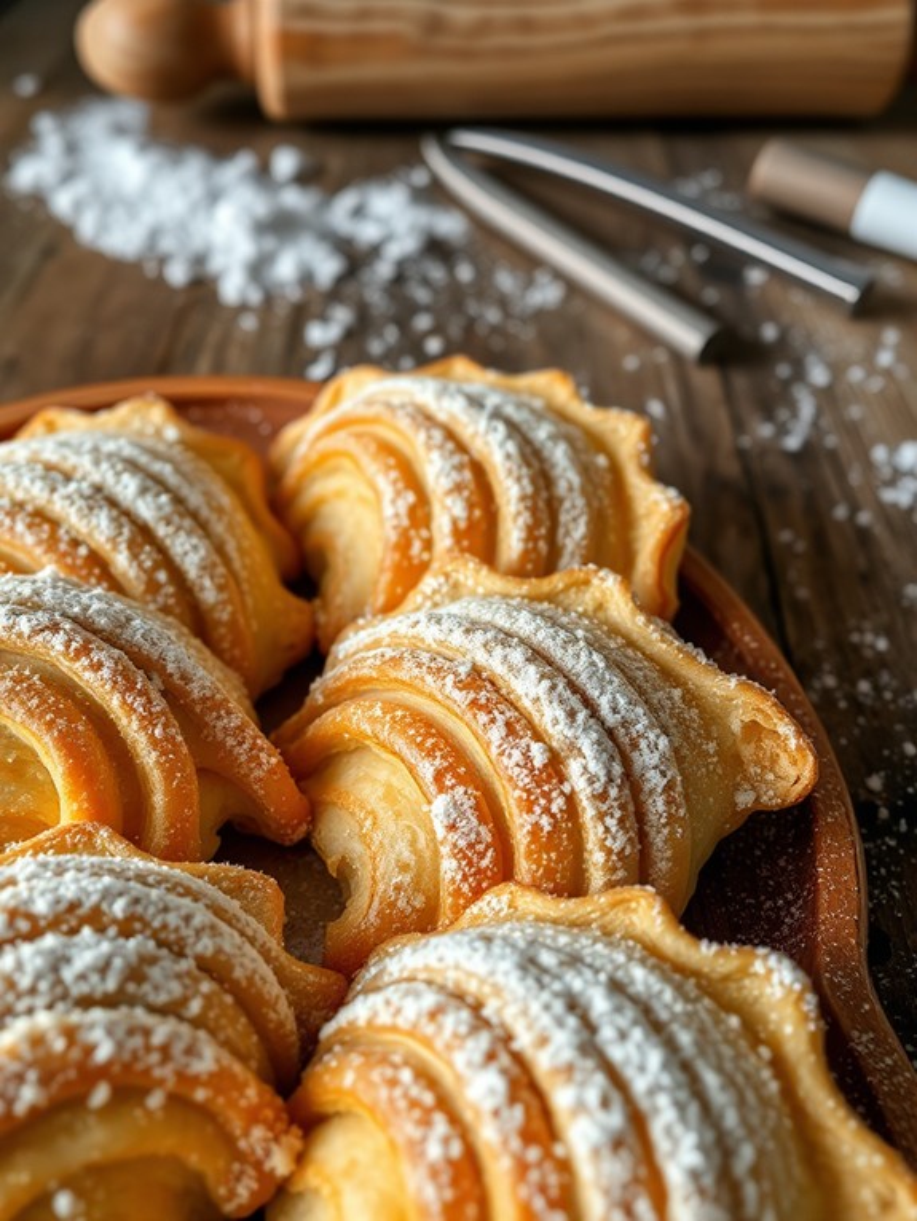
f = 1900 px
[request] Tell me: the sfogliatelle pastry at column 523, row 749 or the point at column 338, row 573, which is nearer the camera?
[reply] sfogliatelle pastry at column 523, row 749
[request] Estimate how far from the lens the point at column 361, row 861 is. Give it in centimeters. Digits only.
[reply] 38.3
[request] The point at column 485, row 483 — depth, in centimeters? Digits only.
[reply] 43.2
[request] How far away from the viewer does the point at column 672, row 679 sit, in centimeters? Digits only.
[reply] 39.2
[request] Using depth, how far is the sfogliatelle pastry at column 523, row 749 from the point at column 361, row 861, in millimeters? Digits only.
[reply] 44
